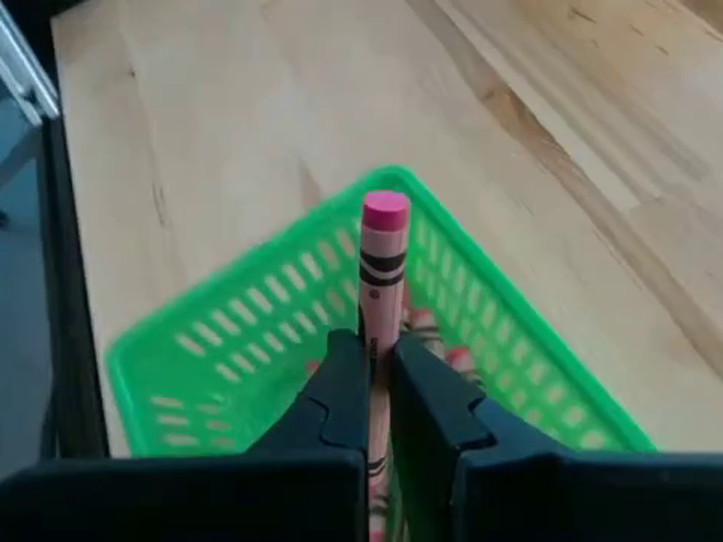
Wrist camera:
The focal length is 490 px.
camera range to the spot at x=336, y=205 (meters) = 0.158
farther from camera (the spot at x=94, y=396 vs the spot at x=651, y=399) = spot at x=94, y=396
depth to the spot at x=624, y=315 (meters) = 0.179
the spot at x=36, y=404 depth (from camera) (meters) = 0.824
